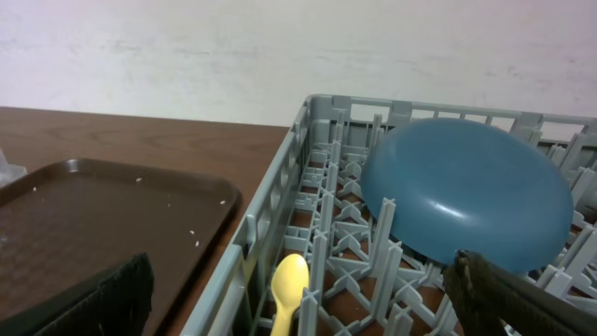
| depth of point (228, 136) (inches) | 22.5 |
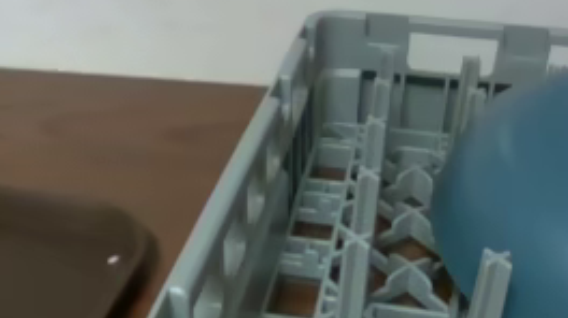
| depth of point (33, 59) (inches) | 25.0 |
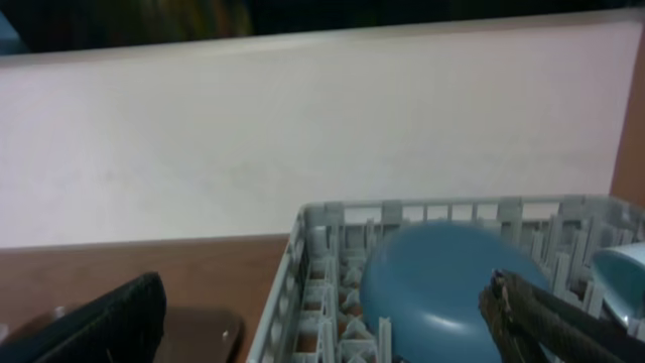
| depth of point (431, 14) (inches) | 21.7 |
